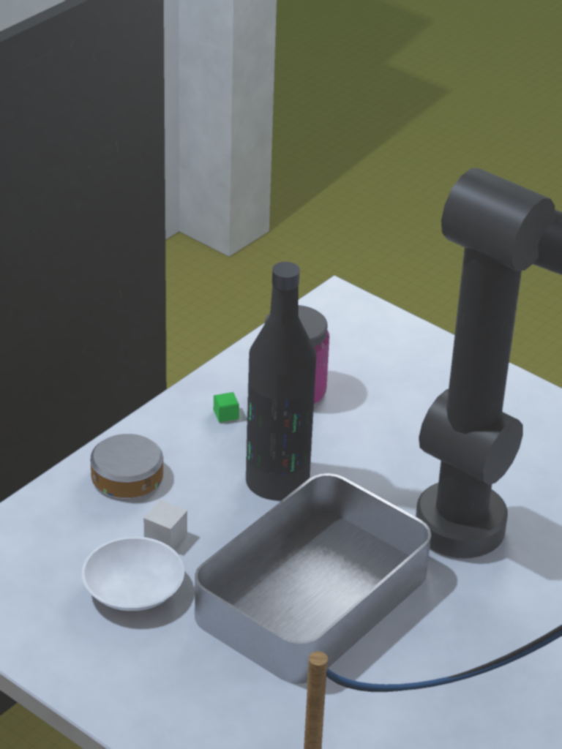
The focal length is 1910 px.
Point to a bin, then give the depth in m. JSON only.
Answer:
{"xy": [311, 576], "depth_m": 2.124}

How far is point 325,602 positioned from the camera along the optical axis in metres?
2.093

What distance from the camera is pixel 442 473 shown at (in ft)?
6.994

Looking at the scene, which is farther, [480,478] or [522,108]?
[522,108]

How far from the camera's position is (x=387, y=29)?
4.851m

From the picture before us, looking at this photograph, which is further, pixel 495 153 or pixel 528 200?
pixel 495 153

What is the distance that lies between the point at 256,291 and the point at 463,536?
184.7 centimetres

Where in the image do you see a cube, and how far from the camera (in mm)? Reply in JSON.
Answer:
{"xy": [226, 407], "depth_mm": 2322}

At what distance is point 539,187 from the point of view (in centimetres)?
428.1

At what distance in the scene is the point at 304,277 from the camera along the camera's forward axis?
3977 mm

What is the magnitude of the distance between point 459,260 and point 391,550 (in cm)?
194.9

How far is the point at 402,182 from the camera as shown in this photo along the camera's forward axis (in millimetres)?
4280

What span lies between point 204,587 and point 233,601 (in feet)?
0.125

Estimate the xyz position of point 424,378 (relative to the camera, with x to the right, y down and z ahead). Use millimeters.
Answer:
(181, 5, 2417)

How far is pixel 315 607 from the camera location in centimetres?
208.6

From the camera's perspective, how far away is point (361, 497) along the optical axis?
216.3 cm

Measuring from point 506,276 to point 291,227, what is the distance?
2.196 metres

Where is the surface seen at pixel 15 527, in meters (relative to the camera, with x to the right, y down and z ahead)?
(-0.302, 0.174, 2.176)

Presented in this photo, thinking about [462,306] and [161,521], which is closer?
[462,306]
